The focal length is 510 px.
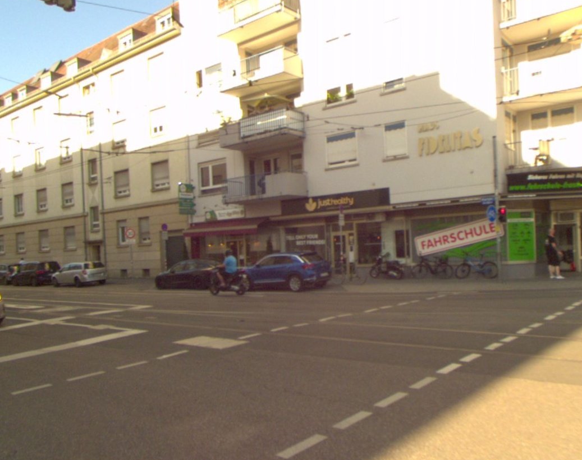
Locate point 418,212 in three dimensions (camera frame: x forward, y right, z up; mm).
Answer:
(22217, 5615, 729)

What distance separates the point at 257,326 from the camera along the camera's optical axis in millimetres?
10818

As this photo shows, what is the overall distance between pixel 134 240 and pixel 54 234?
1324cm

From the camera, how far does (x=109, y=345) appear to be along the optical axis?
9678mm

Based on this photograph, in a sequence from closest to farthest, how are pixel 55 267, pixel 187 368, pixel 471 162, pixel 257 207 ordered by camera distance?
pixel 187 368, pixel 471 162, pixel 257 207, pixel 55 267

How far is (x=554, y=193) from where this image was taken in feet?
60.4

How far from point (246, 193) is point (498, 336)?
1975cm

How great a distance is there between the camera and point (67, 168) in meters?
38.8

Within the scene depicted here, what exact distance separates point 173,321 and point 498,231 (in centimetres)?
1355

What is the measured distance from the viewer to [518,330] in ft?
28.5

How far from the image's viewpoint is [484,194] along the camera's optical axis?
18767mm

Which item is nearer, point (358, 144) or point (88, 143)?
point (358, 144)

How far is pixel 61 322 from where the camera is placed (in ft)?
44.3

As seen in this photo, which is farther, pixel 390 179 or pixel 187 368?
pixel 390 179

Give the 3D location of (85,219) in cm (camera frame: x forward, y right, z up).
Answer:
(3718, -1466, 67)

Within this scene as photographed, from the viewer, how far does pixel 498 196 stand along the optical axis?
18519mm

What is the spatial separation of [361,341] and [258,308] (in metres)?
6.42

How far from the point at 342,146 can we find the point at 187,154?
1075 cm

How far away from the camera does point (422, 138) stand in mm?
20345

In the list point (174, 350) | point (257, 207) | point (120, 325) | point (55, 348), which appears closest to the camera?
point (174, 350)

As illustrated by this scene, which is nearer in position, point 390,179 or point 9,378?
point 9,378

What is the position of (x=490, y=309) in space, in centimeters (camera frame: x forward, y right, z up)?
(1141, 457, -182)

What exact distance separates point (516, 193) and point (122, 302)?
14.9 meters
